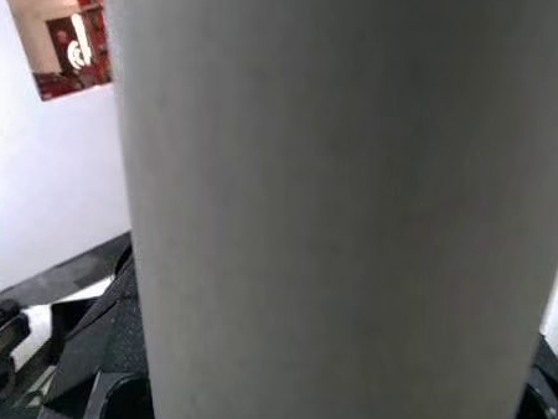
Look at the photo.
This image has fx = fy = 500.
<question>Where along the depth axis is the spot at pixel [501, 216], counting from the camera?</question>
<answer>0.048 m</answer>
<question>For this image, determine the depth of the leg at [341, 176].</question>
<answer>0.045 m</answer>
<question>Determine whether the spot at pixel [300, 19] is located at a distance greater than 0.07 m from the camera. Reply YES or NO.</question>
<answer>NO</answer>
